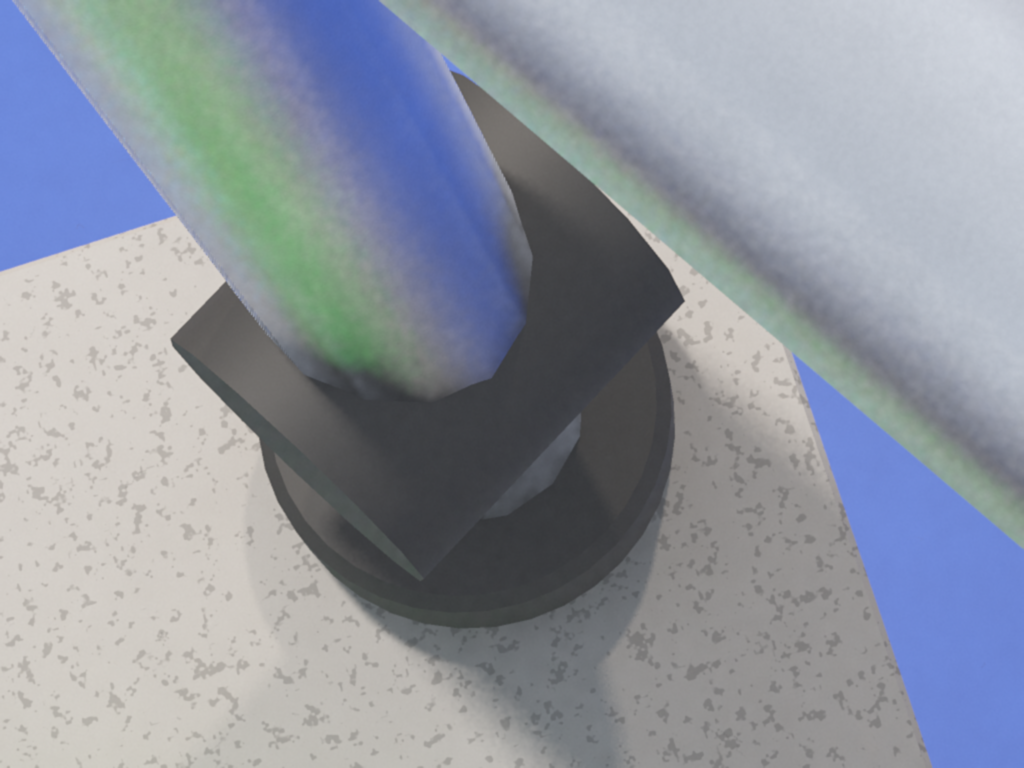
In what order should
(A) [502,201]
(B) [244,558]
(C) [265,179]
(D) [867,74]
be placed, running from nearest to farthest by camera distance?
(D) [867,74] → (C) [265,179] → (A) [502,201] → (B) [244,558]

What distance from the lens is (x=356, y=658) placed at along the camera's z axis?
3.181 feet

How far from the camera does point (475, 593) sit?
36.83 inches

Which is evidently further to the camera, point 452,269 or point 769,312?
point 452,269

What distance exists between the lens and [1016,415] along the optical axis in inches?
15.68

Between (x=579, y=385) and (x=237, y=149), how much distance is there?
188mm

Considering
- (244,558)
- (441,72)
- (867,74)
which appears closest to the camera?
(867,74)

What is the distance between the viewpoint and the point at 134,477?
3.240 ft

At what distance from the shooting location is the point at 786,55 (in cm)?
38.8

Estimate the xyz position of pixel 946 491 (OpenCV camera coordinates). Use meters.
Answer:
(0.233, 0.058, 1.809)

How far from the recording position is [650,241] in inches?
39.02

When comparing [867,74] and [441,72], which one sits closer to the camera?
[867,74]

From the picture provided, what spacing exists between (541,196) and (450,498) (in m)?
0.078

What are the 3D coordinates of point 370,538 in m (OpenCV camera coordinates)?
(-0.037, 0.040, 0.881)

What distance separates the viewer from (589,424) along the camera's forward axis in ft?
3.097

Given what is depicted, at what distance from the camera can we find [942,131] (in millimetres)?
387

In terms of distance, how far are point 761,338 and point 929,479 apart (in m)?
0.846

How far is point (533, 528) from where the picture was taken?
0.938 m

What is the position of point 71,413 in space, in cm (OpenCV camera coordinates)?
(-13.0, 0.9, 99.4)

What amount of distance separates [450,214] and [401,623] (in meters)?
0.245

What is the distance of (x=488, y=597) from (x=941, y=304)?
549 mm

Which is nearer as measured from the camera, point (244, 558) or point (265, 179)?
point (265, 179)

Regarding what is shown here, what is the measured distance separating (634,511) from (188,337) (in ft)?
0.523
